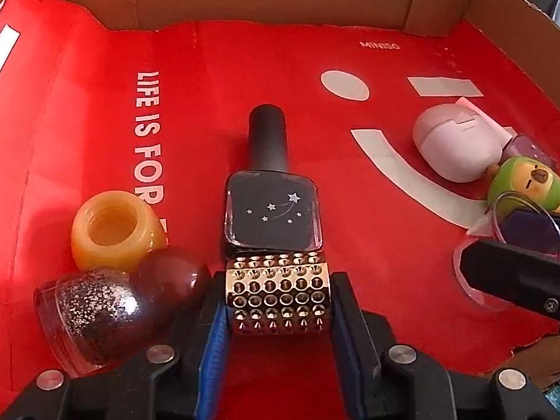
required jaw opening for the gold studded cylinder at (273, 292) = 3 centimetres.
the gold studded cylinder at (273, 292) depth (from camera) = 10 centimetres.
